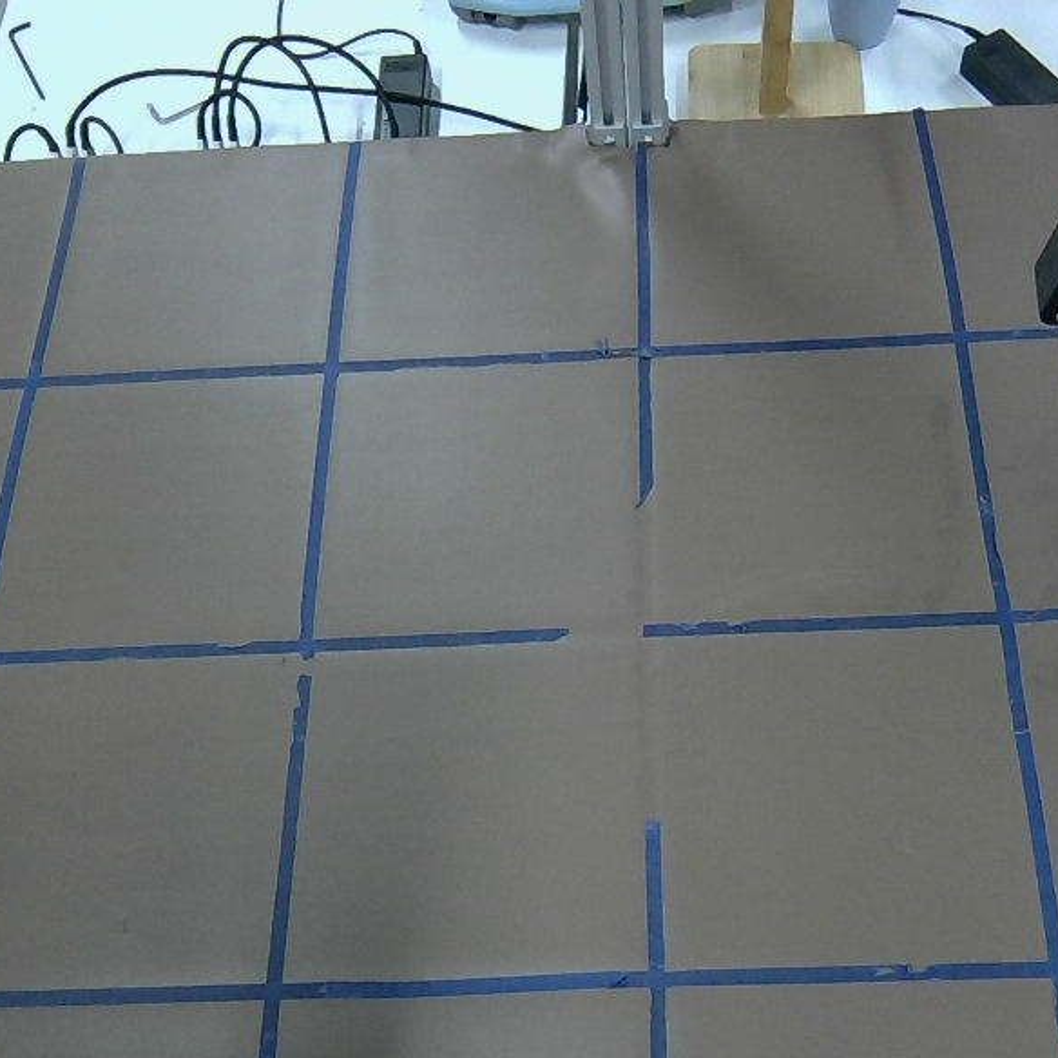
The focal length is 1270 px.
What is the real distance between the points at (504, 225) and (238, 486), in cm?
31.0
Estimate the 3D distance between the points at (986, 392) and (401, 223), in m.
0.49
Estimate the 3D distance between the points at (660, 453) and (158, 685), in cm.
39.8
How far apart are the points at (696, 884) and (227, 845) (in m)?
0.31
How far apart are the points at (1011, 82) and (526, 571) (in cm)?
67.2
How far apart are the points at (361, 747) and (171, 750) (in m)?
0.13
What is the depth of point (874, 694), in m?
0.85
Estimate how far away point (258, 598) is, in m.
0.91
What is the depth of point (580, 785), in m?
0.84
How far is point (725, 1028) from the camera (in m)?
0.77
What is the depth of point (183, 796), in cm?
85.7
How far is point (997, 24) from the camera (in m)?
1.21
